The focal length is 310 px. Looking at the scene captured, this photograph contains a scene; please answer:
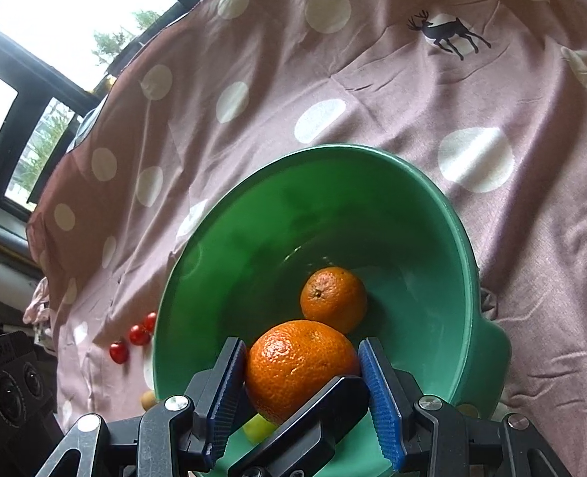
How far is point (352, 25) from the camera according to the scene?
0.34 meters

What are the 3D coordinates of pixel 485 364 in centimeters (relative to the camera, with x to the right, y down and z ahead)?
(6.5, 4.2, 8.4)

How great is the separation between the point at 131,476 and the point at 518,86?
0.37 m

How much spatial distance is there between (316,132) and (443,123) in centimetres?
13.6

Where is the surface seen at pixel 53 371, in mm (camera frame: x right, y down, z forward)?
(-1669, 861, 1498)

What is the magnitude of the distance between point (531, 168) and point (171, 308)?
0.918ft

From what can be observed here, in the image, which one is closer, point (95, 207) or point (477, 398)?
point (477, 398)

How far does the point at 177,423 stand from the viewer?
6.8 centimetres

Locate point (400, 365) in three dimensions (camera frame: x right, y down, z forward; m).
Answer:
(0.063, 0.075, 0.164)

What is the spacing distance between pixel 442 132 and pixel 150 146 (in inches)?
18.17

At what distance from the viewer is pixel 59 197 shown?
563 millimetres

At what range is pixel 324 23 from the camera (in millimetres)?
353

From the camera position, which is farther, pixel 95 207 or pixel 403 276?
pixel 95 207

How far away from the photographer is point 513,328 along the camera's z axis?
137 millimetres

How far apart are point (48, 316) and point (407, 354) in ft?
3.03

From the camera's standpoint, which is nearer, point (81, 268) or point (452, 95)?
point (452, 95)

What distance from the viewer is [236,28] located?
0.41 meters

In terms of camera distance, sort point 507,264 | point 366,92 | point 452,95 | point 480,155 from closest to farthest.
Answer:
1. point 507,264
2. point 480,155
3. point 452,95
4. point 366,92

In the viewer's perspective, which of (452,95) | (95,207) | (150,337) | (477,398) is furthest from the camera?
(95,207)

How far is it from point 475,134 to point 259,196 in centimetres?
18.2

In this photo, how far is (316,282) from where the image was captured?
7.52 inches

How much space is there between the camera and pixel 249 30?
16.09 inches

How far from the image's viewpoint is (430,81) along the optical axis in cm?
25.8
